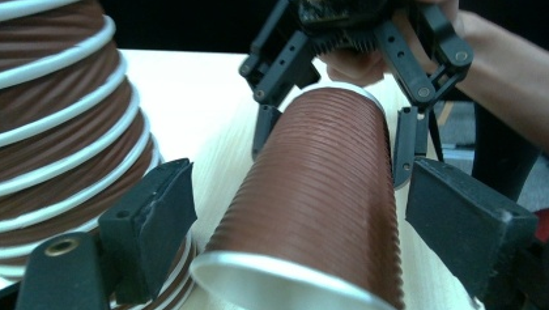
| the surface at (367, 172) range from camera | 11.5 centimetres |
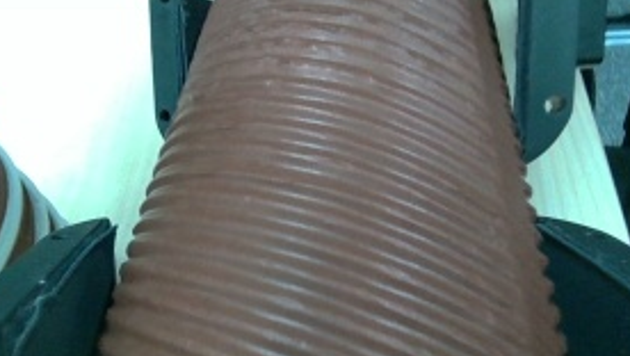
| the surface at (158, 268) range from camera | 6.0 centimetres |
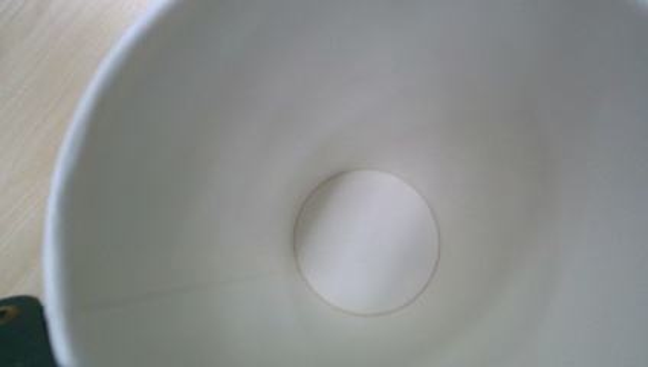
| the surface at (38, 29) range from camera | 19.0 centimetres |
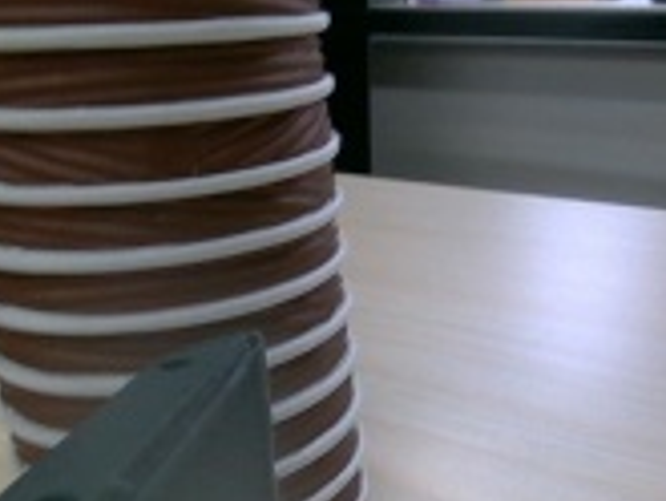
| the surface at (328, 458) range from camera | 22.2 centimetres |
